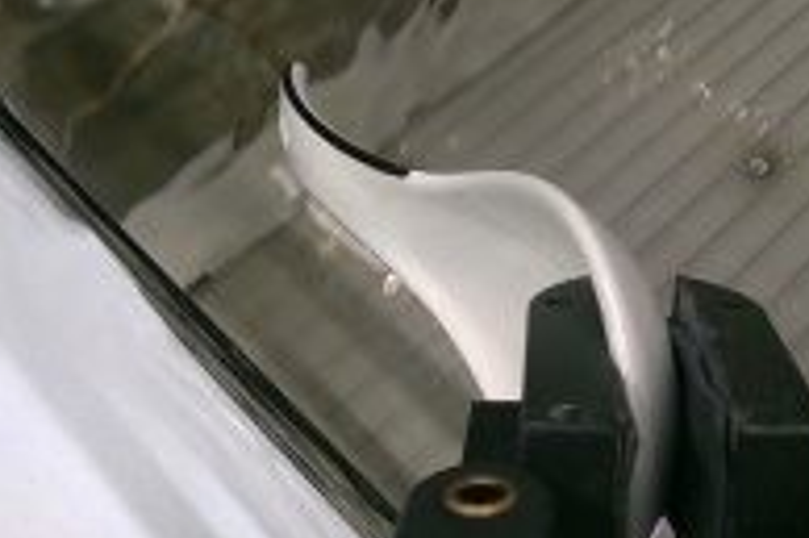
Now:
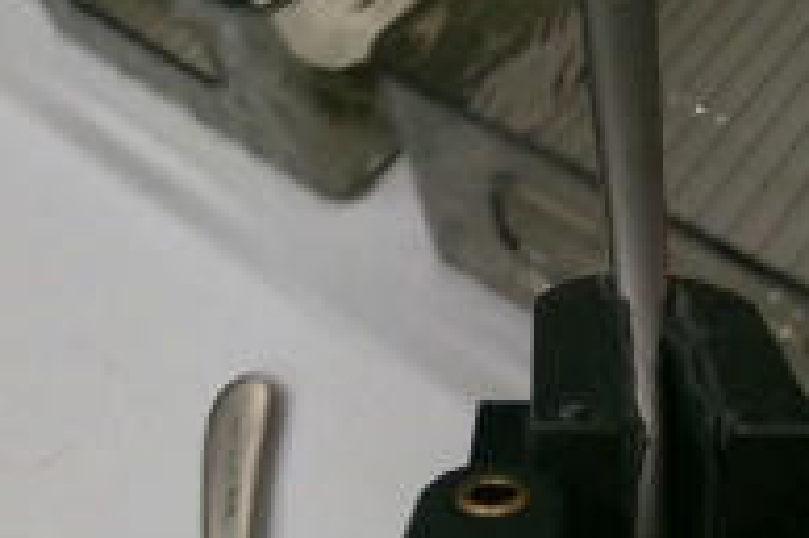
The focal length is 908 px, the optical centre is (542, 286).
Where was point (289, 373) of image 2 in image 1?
out of view
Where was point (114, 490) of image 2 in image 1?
out of view
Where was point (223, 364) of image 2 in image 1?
out of view
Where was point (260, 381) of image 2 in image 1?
out of view
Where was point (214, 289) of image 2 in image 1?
out of view
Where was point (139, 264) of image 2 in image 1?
out of view
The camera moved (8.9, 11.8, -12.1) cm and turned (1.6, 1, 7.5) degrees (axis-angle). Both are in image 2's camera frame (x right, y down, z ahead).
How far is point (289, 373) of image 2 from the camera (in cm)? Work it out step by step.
In image 1: out of view, so can't triangulate
Depth by eye ≈ 24.3 cm
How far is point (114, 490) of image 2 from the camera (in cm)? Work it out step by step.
In image 1: out of view, so can't triangulate
Depth by eye ≈ 22.9 cm
